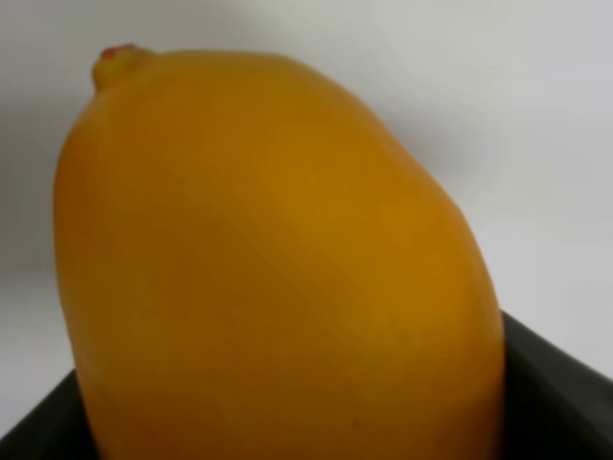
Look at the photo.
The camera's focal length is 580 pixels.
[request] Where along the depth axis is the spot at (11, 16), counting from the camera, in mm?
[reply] ~137 millimeters
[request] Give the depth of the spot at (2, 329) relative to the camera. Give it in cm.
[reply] ~15.6 centimeters
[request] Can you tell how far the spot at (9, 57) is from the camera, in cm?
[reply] ~13.9 centimeters
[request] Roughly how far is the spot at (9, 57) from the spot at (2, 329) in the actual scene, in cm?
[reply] ~7.0 centimeters
